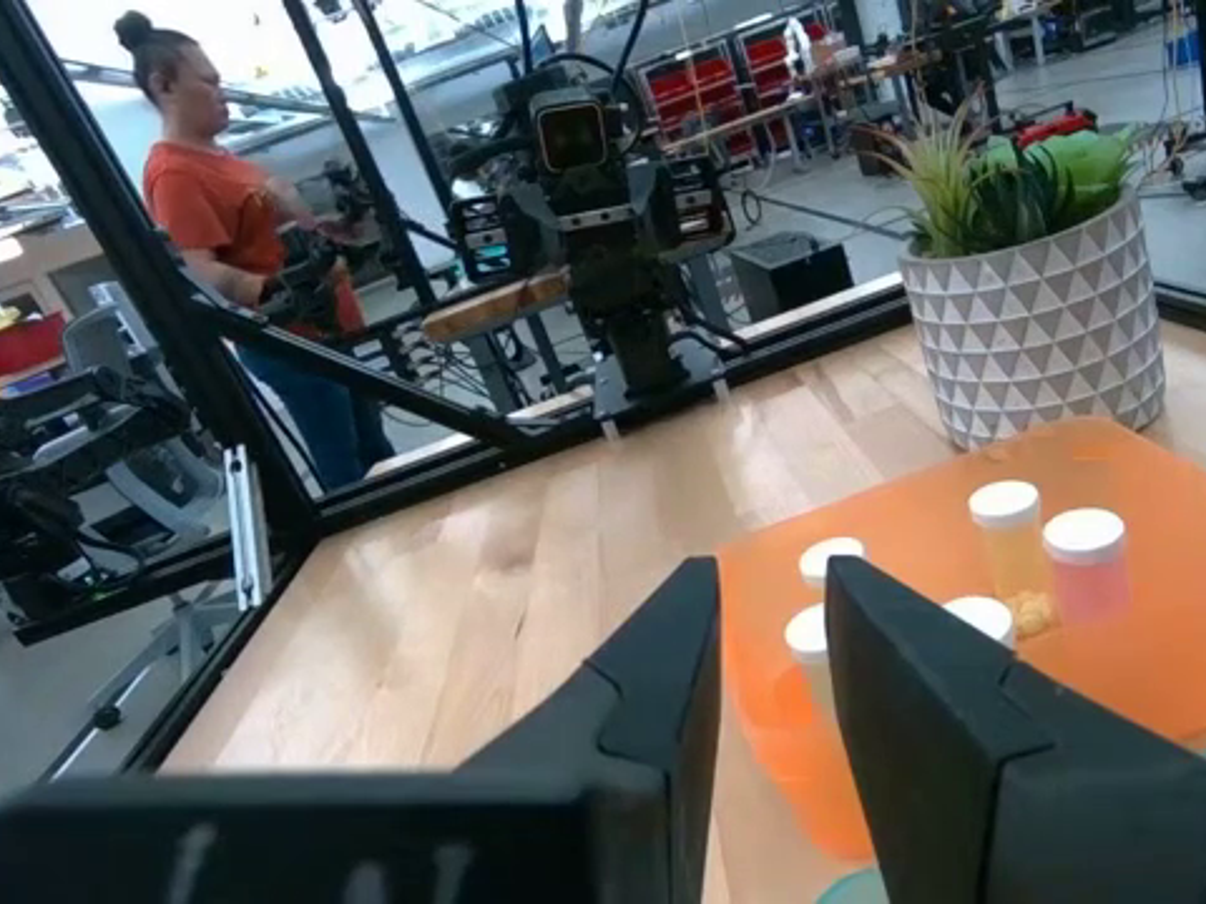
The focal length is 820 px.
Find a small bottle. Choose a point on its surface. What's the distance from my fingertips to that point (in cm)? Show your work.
Where the fingertips would meet: at (790, 591), depth ≈ 10.9 cm
Small bottle: at (1081, 536), depth ≈ 28.7 cm
Forward = object depth − fingertip depth = 28.7 − 10.9 = 17.8 cm
Right of the fingertips ≈ 12.0 cm
Down from the fingertips ≈ 1.1 cm
Total distance = √(forward² + right² + down²) = √(17.8² + 12.0² + 1.1²) = 21.5 cm
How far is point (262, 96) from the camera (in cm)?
333.3
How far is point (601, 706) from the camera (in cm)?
6.5
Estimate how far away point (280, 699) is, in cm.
51.5
